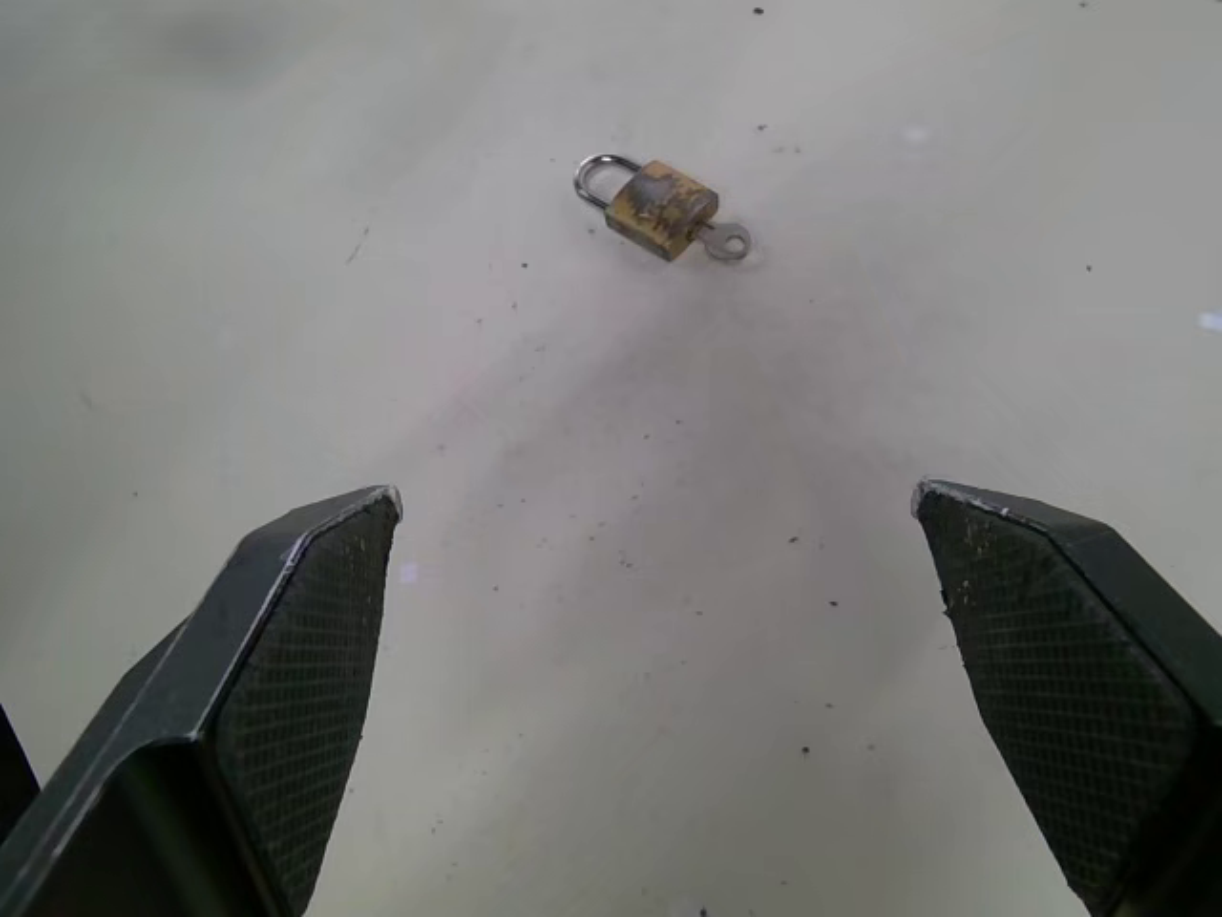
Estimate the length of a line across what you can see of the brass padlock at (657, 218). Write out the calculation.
Physical size ≈ 2.3 cm
Opposite edges: (643, 244), (684, 174)
Apparent size = sqrt((684 - 643)^2 + (244 - 174)^2) = 81 px
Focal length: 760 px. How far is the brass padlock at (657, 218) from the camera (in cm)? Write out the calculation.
Depth = focal length * physical size / apparent size = 760 * 2.3 / 81 = 21.6 cm
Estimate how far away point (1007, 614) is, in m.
0.081
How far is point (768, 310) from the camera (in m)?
0.195
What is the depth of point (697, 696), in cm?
14.8
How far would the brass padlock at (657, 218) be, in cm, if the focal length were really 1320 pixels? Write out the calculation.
Depth = focal length * physical size / apparent size = 1320 * 2.3 / 81 = 37.5 cm
